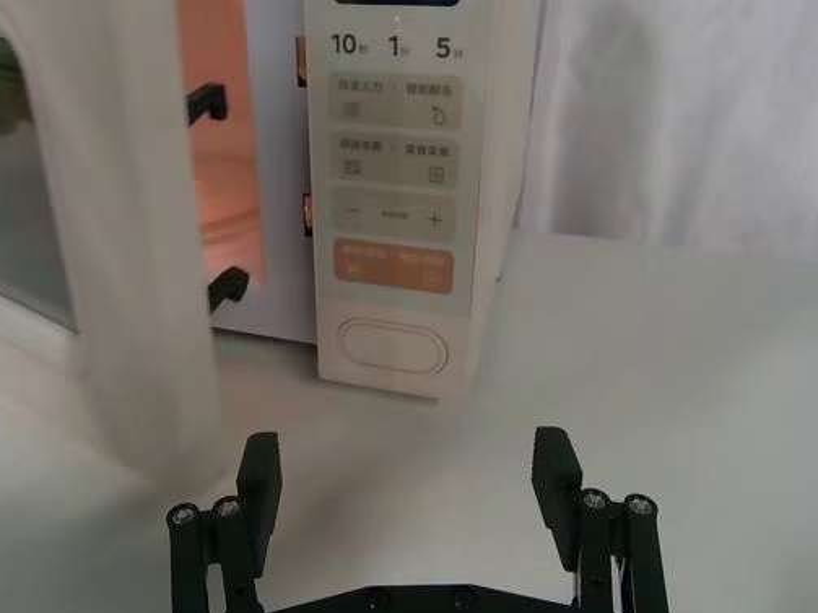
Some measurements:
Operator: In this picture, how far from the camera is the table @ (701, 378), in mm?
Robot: About 373 mm.
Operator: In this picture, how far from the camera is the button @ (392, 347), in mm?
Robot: About 326 mm.
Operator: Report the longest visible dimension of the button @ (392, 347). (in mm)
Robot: Maybe 57 mm.
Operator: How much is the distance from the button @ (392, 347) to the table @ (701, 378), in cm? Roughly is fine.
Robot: Looks like 19 cm.
